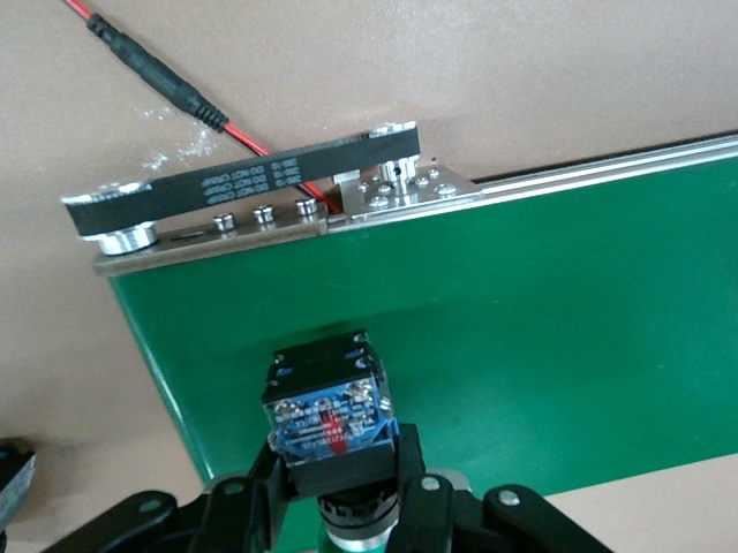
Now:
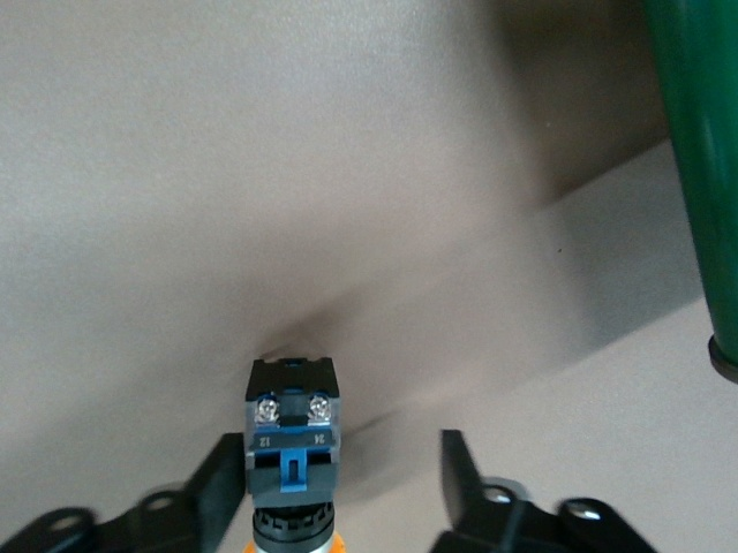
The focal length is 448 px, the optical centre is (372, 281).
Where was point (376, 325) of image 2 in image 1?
[74, 436]
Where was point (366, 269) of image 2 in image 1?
[68, 404]
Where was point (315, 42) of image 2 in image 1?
[40, 278]
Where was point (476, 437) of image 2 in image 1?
hidden
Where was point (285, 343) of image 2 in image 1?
[5, 435]
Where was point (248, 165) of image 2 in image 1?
out of view
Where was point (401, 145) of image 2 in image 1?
[98, 342]
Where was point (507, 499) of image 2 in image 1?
on the gripper
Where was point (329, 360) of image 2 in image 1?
[33, 452]
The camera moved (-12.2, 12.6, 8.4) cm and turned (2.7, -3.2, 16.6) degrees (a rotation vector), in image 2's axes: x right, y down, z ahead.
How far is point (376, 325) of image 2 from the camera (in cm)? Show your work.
In image 1: (74, 436)
Lens distortion: small
Without the rotation = (74, 436) rotated by (-2.7, 3.2, -16.6) degrees = (161, 529)
Shift in x = 161 - 376 = -215 px
Pixels from centre = 161 - 372 = -211 px
Depth = (focal length * move right - pixels from centre * move ahead) / shift = (448 * (-12.2) - (-211) * 8.4) / (-215) = (-5465.6 - (-1772.4)) / (-215) = -3693.2 / (-215) = 17.2 cm
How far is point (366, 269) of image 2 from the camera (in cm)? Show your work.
In image 1: (68, 404)
Lens distortion: small
Without the rotation = (68, 404) rotated by (-2.7, 3.2, -16.6) degrees = (147, 500)
Shift in y = 500 - 269 = 231 px
Pixels from centre = 500 - 281 = 219 px
Depth = (focal length * move down - pixels from centre * move ahead) / shift = (448 * 12.6 - 219 * 8.4) / 231 = (5644.8 - 1839.6) / 231 = 3805.2 / 231 = 16.5 cm
